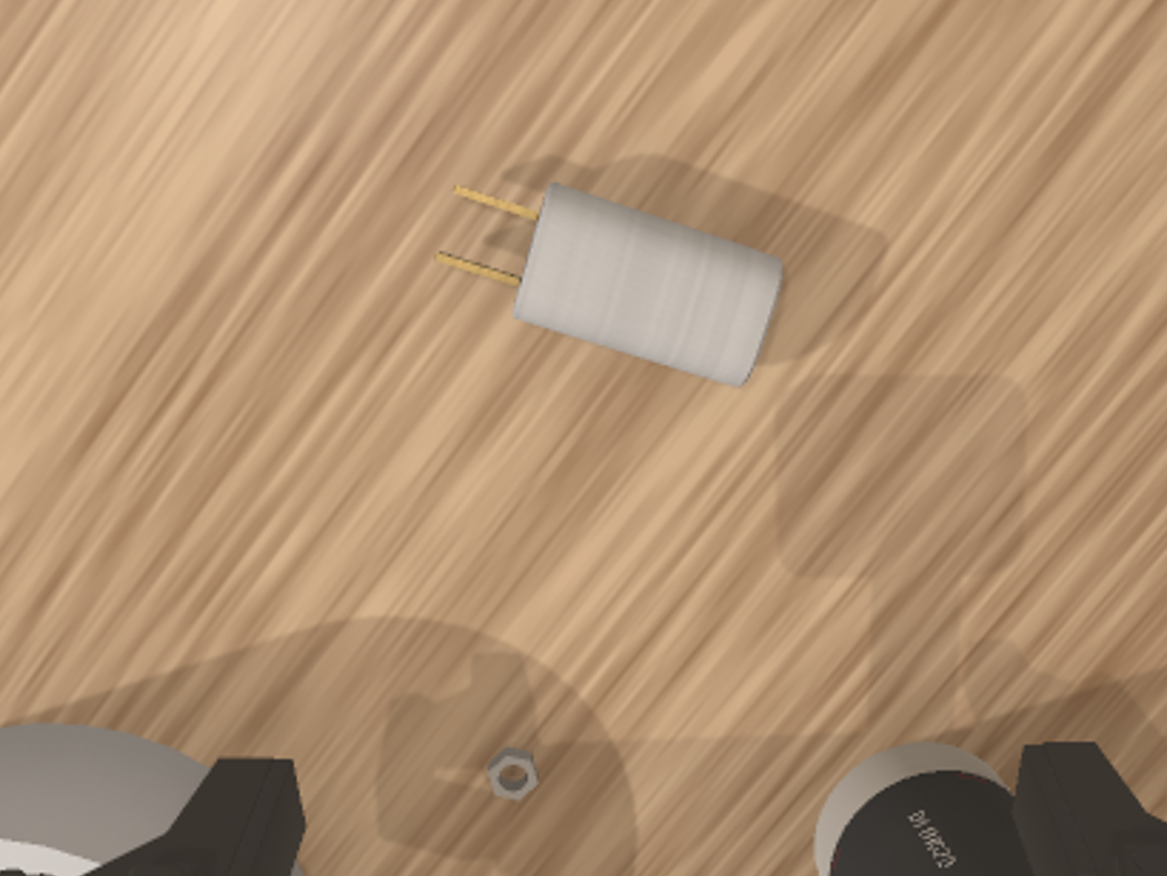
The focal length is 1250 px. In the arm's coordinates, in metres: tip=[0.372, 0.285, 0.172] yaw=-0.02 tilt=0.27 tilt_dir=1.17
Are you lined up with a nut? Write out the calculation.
Nut: pixel (517, 786)
Going straight down, the gripper lands at: (599, 528)
Gap right in the image ≈ -0.019 m
Gap up in the image ≈ -0.056 m
Image right, in the arm's axes = (cos(yaw), sin(yaw)) = (cos(-0.02), sin(-0.02)) = (1.000, -0.020)
Image up, in the arm's axes = (-sin(yaw), cos(yaw)) = (0.020, 1.000)
Move = gap right × image right + gap up × image up = -0.019 × (1.000, -0.020) + (-0.056) × (0.020, 1.000) = (-0.020, -0.056) m
Goal = tip + move = (0.372, 0.285) + (-0.020, -0.056) = (0.352, 0.229) m
Length of the move = √((-0.020)² + (-0.056)²) = 0.059 m
Lined up (within 0.02 m)? 0.059 ≥ 0.02, so no
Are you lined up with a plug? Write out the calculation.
Plug: pixel (640, 283)
Going straight down, the gripper lands at: (599, 528)
Gap right in the image ≈ 0.009 m
Gap up in the image ≈ 0.052 m
Image right, in the arm's axes = (cos(yaw), sin(yaw)) = (cos(-0.02), sin(-0.02)) = (1.000, -0.020)
Image up, in the arm's axes = (-sin(yaw), cos(yaw)) = (0.020, 1.000)
Move = gap right × image right + gap up × image up = 0.009 × (1.000, -0.020) + 0.052 × (0.020, 1.000) = (0.010, 0.052) m
Goal = tip + move = (0.372, 0.285) + (0.010, 0.052) = (0.382, 0.337) m
Length of the move = √(0.010² + 0.052²) = 0.053 m
Lined up (within 0.02 m)? 0.053 ≥ 0.02, so no
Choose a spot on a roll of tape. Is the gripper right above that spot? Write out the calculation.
Roll of tape: pixel (27, 823)
Going straight down, the gripper lands at: (599, 528)
Gap right in the image ≈ -0.104 m
Gap up in the image ≈ -0.038 m
Image right, in the arm's axes = (cos(yaw), sin(yaw)) = (cos(-0.02), sin(-0.02)) = (1.000, -0.020)
Image up, in the arm's axes = (-sin(yaw), cos(yaw)) = (0.020, 1.000)
Move = gap right × image right + gap up × image up = -0.104 × (1.000, -0.020) + (-0.038) × (0.020, 1.000) = (-0.105, -0.036) m
Goal = tip + move = (0.372, 0.285) + (-0.105, -0.036) = (0.267, 0.249) m
Length of the move = √((-0.105)² + (-0.036)²) = 0.111 m
Lined up (within 0.02 m)? 0.111 ≥ 0.02, so no
